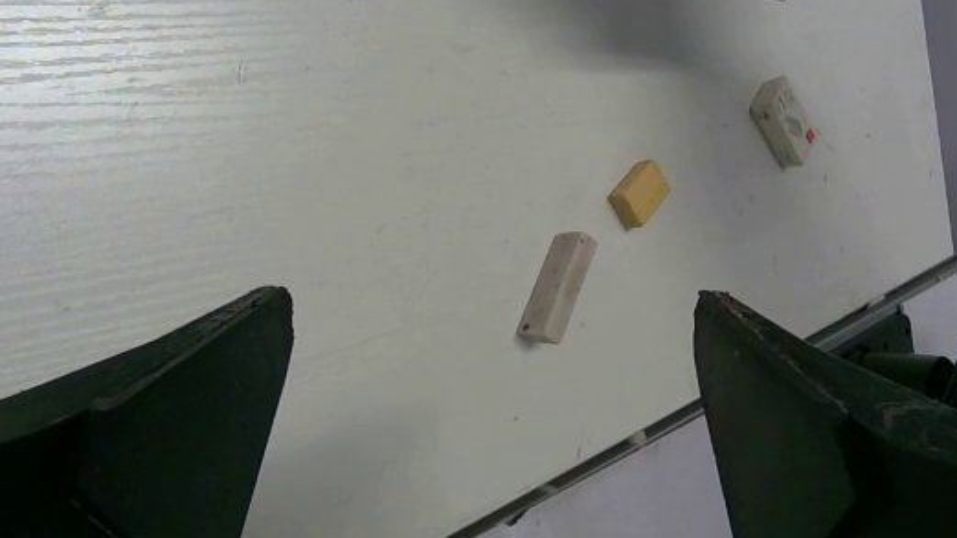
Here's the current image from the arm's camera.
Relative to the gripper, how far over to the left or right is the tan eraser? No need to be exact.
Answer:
Right: 0.07 metres
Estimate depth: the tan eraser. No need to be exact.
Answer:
0.38 metres
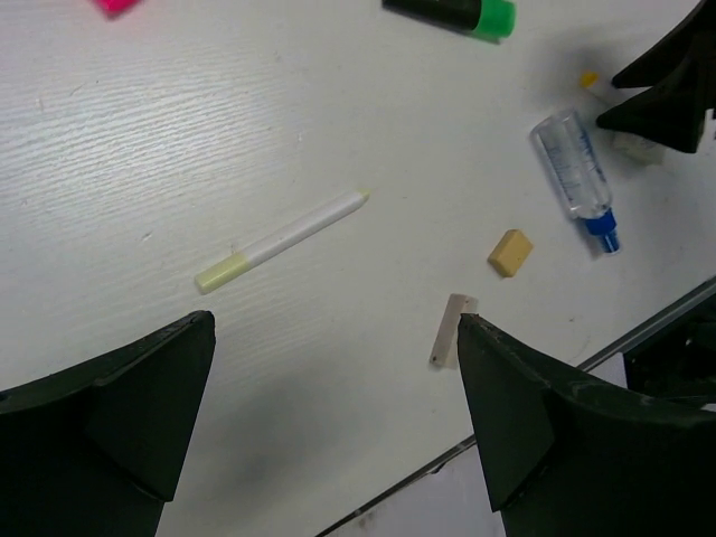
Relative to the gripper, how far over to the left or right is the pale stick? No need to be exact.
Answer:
Left: 0.04 metres
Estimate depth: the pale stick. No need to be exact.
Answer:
0.28 metres
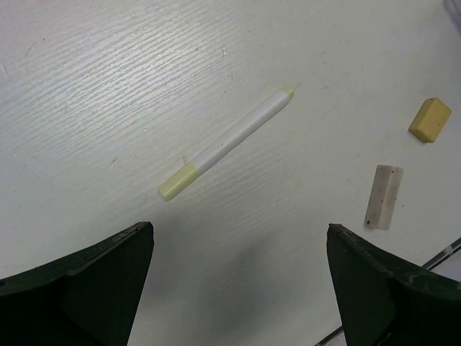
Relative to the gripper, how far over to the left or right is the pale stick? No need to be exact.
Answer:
Left: 0.01 metres
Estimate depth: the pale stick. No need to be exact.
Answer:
0.23 metres
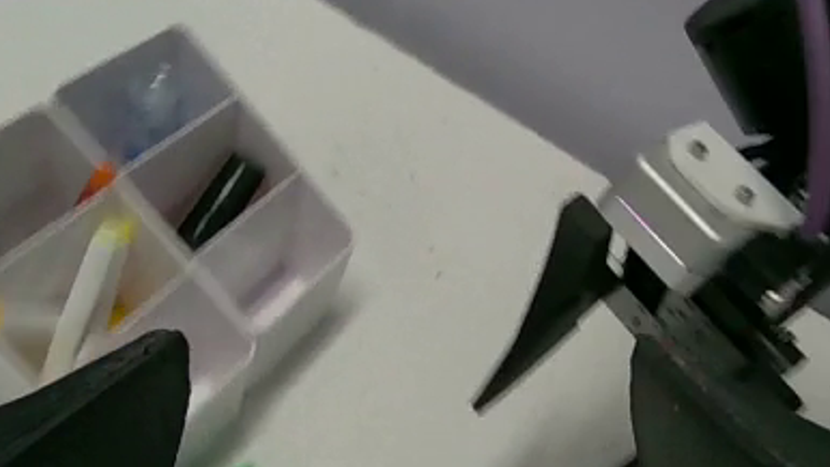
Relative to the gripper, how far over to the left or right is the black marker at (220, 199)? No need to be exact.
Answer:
Left: 0.12 metres
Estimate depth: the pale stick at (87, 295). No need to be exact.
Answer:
0.41 metres
